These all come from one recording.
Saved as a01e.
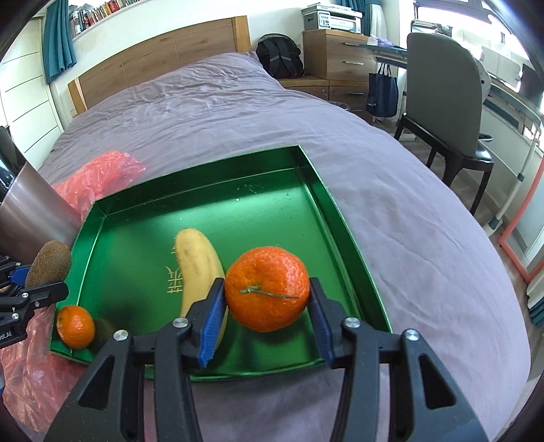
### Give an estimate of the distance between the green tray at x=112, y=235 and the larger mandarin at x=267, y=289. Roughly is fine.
~232mm

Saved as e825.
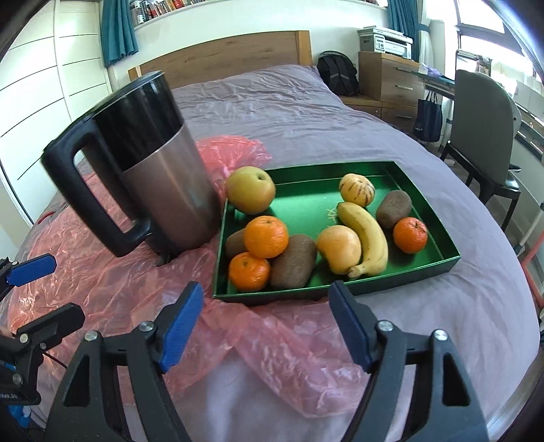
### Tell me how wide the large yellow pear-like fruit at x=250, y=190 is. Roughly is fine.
Best guess: 70mm.

